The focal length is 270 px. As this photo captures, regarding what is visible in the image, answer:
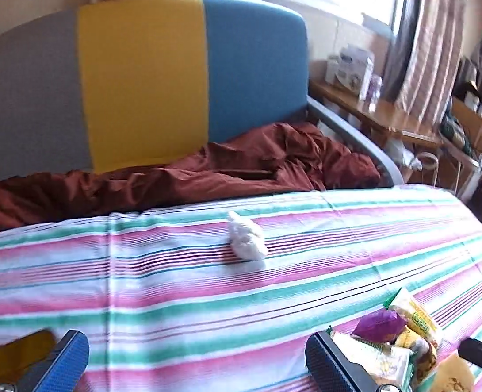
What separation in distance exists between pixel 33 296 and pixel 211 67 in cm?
75.8

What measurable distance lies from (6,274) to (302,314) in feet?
1.226

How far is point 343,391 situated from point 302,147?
58.7 cm

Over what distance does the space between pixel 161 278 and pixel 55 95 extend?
0.691 m

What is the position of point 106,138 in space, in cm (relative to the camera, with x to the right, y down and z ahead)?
(-39.6, -19.2, 74.1)

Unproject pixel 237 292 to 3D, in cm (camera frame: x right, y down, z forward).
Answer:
(-0.2, 10.4, 28.3)

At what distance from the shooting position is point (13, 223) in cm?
32.9

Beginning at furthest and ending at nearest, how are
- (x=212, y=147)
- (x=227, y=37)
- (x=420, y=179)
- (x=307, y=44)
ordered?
1. (x=420, y=179)
2. (x=307, y=44)
3. (x=227, y=37)
4. (x=212, y=147)

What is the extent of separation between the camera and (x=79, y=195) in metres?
0.378

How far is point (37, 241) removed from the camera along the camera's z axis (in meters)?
0.292

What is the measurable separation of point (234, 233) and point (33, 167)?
75.1 cm

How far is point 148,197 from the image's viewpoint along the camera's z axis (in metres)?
0.373

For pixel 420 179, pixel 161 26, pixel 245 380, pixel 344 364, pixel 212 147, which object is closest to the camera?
pixel 344 364

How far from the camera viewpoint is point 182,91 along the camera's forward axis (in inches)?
30.24

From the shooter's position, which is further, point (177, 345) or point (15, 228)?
point (15, 228)

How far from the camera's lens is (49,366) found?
0.194 ft

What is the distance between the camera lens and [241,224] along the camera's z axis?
31.8 centimetres

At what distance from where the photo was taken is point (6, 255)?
263 millimetres

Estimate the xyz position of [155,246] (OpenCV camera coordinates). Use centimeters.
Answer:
(-10.4, 6.0, 31.6)

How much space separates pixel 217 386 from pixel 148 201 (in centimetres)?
26.5

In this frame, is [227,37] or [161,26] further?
[227,37]

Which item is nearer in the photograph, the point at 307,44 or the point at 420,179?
the point at 307,44

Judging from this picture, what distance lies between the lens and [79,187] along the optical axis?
1.298ft
